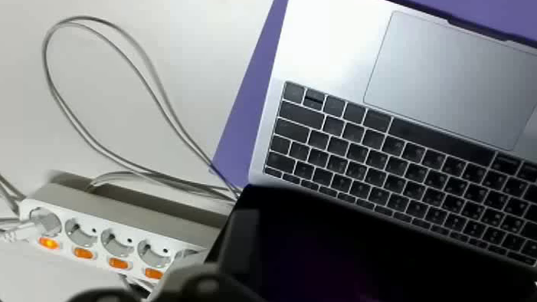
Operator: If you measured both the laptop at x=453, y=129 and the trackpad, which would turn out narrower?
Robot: the trackpad
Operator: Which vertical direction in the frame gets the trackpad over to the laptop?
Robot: down
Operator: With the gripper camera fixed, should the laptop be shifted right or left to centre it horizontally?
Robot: left
